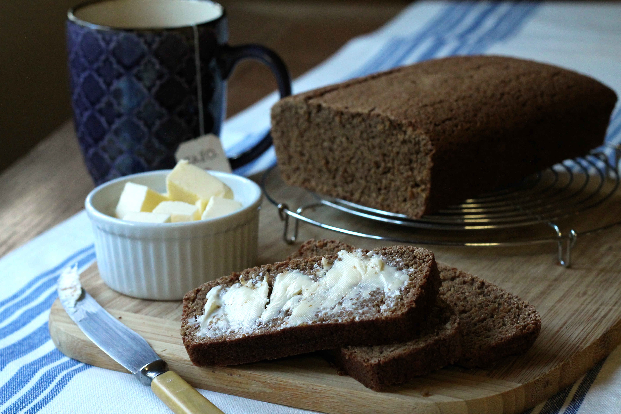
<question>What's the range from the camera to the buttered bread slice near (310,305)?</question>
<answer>Its depth is about 397mm.</answer>
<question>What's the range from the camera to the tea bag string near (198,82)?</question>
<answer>Its depth is about 551mm.</answer>
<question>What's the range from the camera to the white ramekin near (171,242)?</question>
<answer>Its depth is about 443mm.</answer>
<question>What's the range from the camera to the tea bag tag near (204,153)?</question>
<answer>Its depth is about 553mm.</answer>
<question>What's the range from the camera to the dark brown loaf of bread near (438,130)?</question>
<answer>Its depth is about 482mm.</answer>
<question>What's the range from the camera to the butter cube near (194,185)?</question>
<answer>Its depth is about 465mm.</answer>
